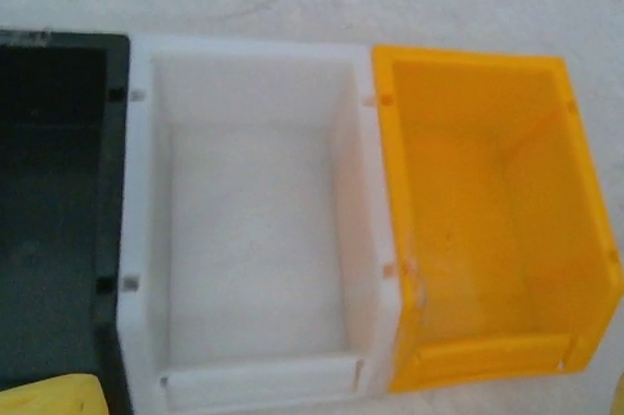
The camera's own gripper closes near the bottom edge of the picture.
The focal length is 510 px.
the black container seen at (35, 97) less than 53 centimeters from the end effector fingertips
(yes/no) yes
